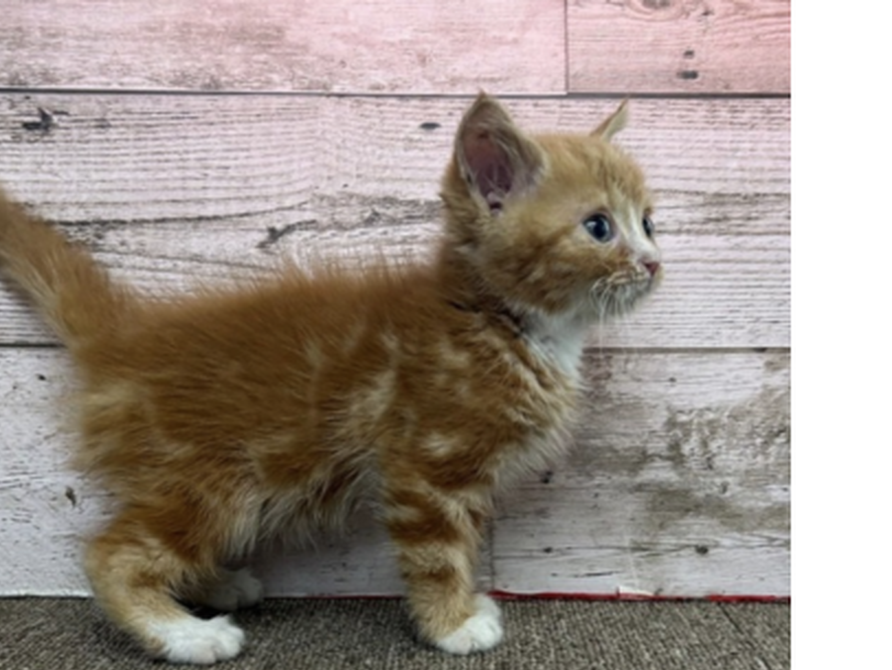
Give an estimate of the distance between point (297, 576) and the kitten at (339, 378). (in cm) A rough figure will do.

11 cm

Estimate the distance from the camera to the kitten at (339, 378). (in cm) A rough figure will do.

48 cm

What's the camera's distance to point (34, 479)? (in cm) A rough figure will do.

54 cm

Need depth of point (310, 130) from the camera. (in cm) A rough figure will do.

52 cm

